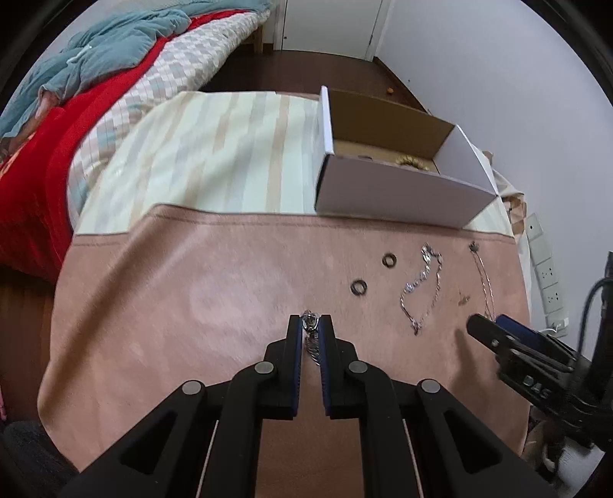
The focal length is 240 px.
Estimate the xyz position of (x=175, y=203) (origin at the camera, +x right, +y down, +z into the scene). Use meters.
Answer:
(-0.116, -0.049, 0.178)

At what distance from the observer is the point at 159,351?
14.5cm

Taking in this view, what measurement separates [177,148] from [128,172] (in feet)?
0.222

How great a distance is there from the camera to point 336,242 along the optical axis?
8.06 inches

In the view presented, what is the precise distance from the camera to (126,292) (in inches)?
5.94

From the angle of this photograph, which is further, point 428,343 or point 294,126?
point 294,126

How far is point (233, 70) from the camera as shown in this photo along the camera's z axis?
1.189 meters

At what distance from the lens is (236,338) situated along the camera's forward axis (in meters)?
0.160

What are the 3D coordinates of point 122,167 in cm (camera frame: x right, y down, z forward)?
(-23.0, -11.5, 20.5)

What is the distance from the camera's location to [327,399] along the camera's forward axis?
6.5cm

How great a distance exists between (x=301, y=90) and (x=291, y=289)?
1.381 m

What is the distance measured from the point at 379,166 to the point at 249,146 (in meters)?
0.139

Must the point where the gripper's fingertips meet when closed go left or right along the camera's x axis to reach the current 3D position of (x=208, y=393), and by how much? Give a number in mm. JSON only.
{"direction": "left", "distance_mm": 32}

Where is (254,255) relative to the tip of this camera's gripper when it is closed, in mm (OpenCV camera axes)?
(-44, -38, 58)

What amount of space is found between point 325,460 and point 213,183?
254 mm

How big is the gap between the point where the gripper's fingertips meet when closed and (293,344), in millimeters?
41

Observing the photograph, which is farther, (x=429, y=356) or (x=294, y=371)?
(x=429, y=356)

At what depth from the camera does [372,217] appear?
22.0 centimetres

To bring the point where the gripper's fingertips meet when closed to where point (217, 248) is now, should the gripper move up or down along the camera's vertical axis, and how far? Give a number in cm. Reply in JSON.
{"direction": "up", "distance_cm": 4.5}

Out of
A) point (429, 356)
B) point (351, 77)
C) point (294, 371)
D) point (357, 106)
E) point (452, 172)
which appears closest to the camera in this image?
point (294, 371)

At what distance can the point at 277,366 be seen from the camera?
2.97 inches

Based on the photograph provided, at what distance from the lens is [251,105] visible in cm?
27.3

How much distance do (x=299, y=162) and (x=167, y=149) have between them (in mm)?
161

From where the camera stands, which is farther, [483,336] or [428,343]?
[428,343]

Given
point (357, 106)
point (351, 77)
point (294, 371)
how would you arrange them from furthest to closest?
point (351, 77) > point (357, 106) > point (294, 371)

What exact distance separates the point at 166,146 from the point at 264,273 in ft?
0.681

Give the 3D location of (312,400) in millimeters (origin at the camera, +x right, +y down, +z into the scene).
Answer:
(3, 102, 149)
